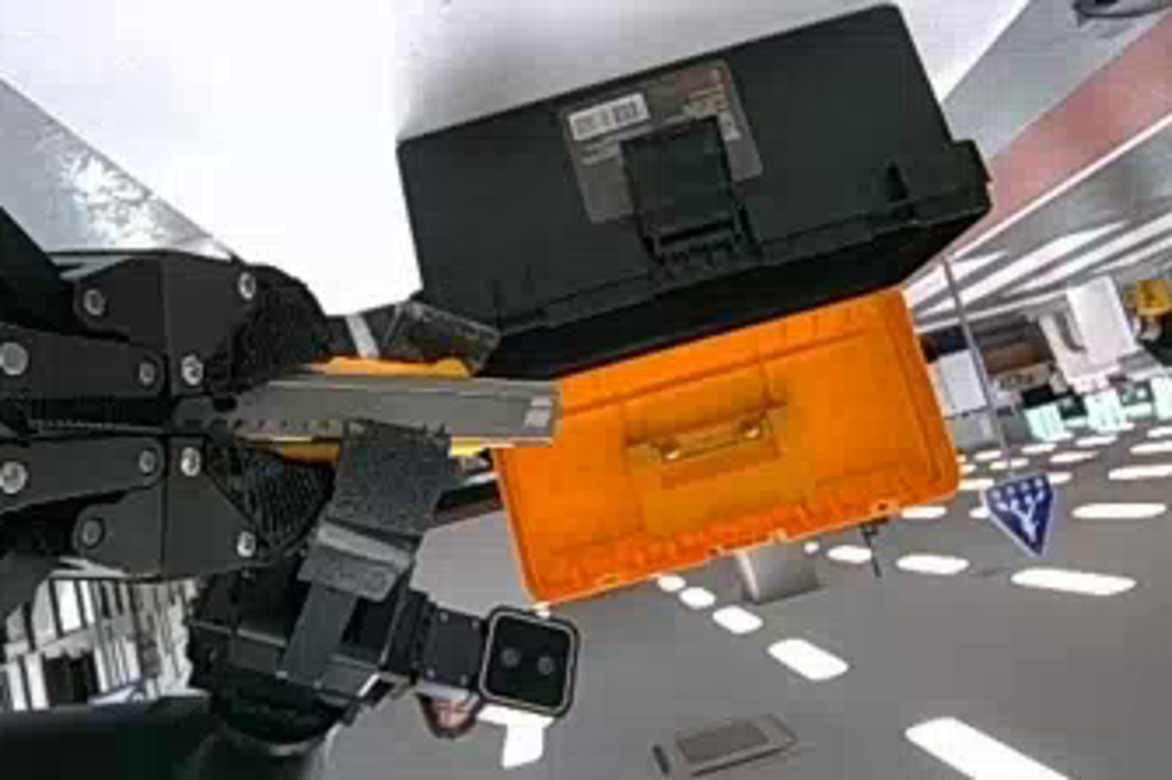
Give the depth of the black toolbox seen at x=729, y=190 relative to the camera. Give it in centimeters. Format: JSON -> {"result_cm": 44.9}
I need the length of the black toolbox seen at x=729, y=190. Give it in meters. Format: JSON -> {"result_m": 0.324}
